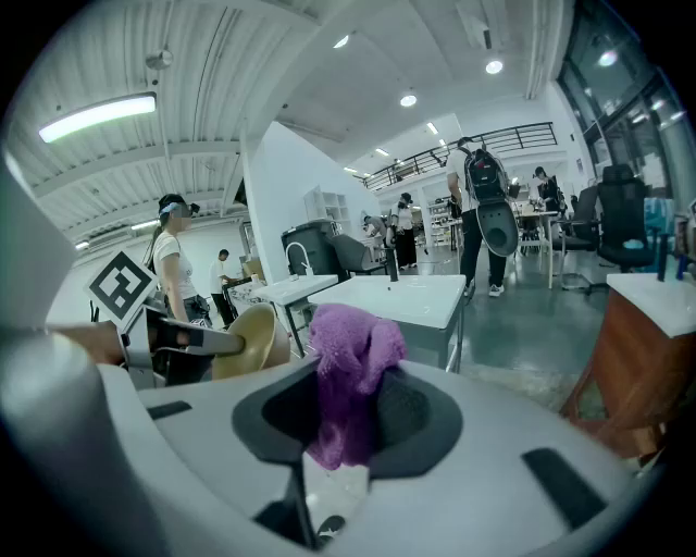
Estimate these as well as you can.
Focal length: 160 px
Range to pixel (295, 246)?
The depth is 164.0cm.
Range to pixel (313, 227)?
The depth is 155.4cm.
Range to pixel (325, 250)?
The depth is 166.5cm.
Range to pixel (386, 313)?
The depth is 48.8cm.
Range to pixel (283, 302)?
The depth is 90.5cm.
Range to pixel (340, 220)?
The depth is 325.4cm.
